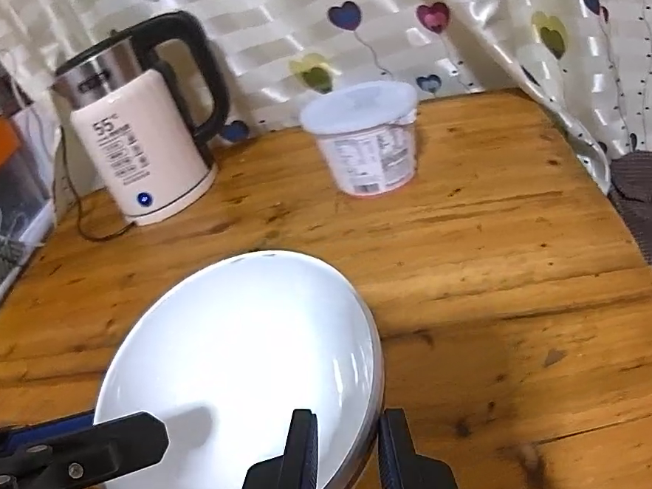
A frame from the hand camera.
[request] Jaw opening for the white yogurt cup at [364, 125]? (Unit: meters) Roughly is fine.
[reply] 0.09 m
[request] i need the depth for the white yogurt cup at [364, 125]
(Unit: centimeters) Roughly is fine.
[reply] 38 cm
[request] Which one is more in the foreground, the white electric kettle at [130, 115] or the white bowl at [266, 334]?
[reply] The white bowl
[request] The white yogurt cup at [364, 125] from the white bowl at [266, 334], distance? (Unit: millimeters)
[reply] 265 mm
